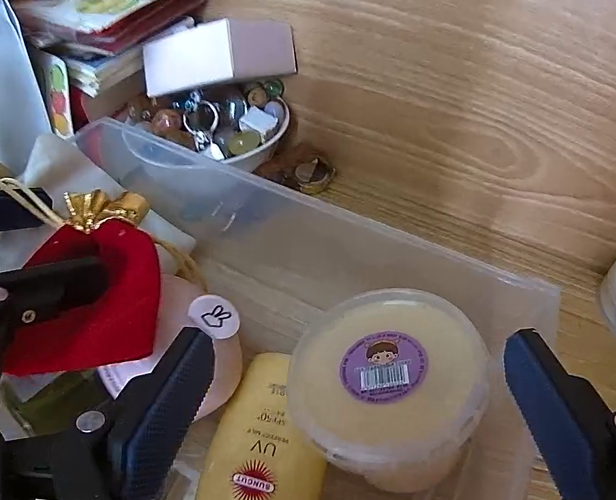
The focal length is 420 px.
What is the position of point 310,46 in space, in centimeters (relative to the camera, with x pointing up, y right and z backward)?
(13.4, -0.1, -25.6)

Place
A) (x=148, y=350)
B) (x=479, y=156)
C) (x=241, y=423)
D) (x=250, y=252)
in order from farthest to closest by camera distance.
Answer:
(x=479, y=156), (x=250, y=252), (x=241, y=423), (x=148, y=350)

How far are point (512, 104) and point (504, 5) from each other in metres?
0.06

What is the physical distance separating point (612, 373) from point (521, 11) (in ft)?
0.74

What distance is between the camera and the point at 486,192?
26.7cm

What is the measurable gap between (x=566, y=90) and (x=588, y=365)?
0.553 feet

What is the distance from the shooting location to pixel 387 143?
0.28m

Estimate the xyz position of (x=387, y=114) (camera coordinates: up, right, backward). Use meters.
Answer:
(0.090, 0.051, -0.265)

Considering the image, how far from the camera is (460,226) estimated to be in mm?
287

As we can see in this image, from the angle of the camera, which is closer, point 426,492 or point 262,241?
point 426,492

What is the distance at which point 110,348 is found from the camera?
0.13 meters

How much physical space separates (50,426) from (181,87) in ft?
0.63

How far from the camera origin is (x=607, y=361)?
0.21 meters

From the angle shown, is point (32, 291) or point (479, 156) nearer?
point (32, 291)

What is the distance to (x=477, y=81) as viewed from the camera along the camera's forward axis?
222 millimetres

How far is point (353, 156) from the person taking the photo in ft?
0.98

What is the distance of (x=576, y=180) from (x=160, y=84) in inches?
10.67

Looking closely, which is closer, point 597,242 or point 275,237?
point 275,237

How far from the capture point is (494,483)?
6.61 inches

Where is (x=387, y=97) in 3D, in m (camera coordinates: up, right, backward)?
(0.099, 0.050, -0.256)

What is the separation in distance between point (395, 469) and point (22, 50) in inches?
11.09

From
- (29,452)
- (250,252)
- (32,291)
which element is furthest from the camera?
(250,252)

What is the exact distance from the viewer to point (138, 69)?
23.9 cm
